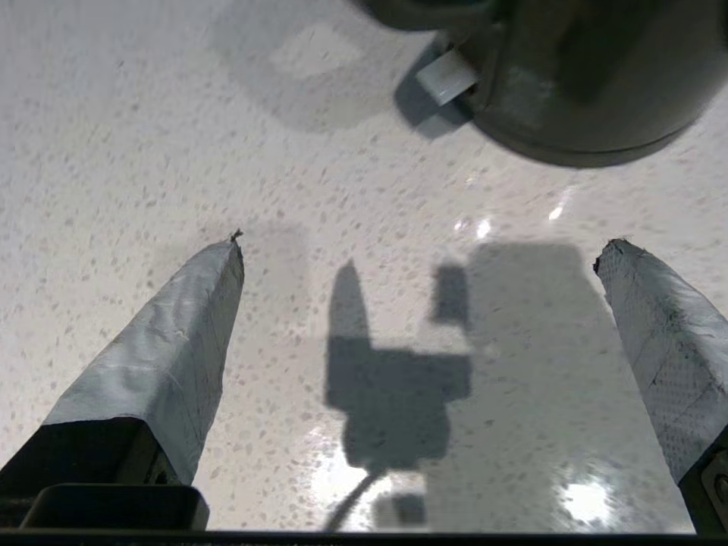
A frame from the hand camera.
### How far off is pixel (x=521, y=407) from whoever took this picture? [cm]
It's 21.1 centimetres away.

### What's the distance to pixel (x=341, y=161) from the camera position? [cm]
25.0 centimetres.

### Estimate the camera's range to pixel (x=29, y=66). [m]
Roughly 0.287 metres.

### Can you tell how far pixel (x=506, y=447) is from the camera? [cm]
20.8 centimetres from the camera.

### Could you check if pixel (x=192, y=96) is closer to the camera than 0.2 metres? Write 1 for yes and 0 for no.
0

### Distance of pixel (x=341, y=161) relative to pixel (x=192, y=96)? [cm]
It's about 9.4 centimetres.

